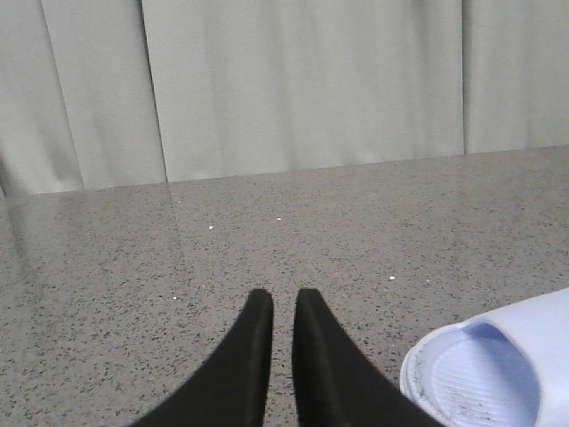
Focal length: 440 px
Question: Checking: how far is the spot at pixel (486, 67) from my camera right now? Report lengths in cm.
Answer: Around 60.5 centimetres.

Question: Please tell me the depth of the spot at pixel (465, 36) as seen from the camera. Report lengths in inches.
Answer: Somewhere near 23.6 inches.

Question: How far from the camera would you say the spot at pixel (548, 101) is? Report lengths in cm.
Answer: Approximately 63.7 centimetres.

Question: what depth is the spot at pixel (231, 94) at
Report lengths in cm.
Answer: Around 59.8 centimetres.

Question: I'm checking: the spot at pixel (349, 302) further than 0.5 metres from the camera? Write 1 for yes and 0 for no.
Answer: 0

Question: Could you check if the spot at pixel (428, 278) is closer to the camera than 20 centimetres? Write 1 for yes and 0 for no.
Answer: 0

